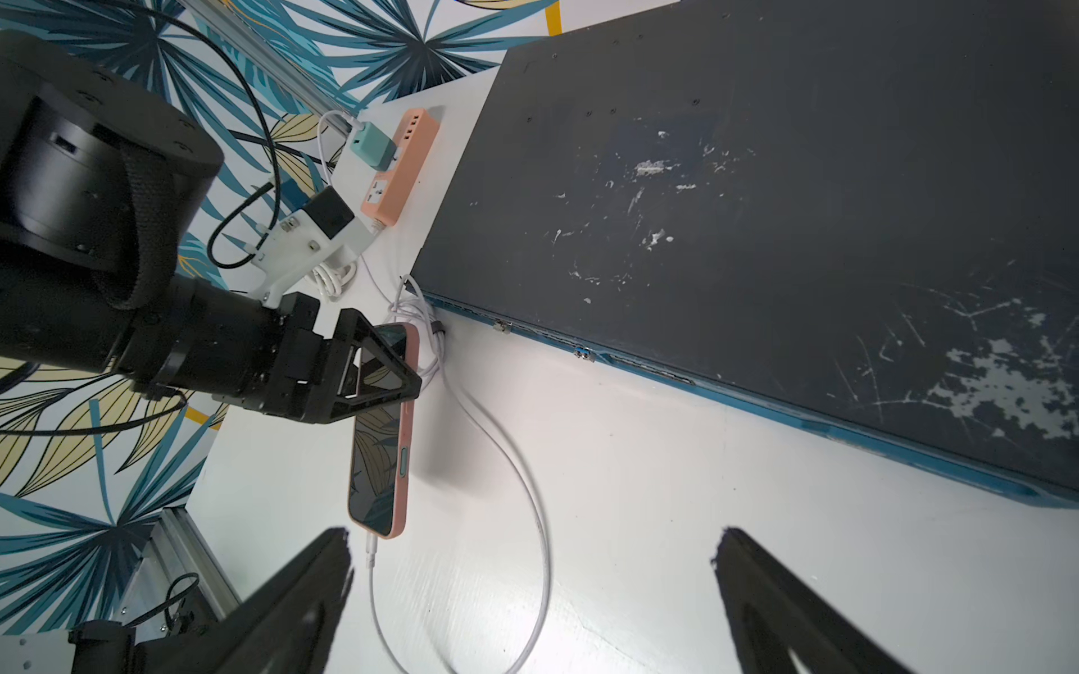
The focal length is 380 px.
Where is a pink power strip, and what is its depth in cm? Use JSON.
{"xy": [417, 130], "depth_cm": 52.7}
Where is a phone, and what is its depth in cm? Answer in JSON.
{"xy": [380, 438], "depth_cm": 28.8}
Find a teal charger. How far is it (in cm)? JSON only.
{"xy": [372, 146], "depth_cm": 50.4}
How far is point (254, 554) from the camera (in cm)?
46.3
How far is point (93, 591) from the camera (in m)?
0.578
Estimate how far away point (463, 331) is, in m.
0.395
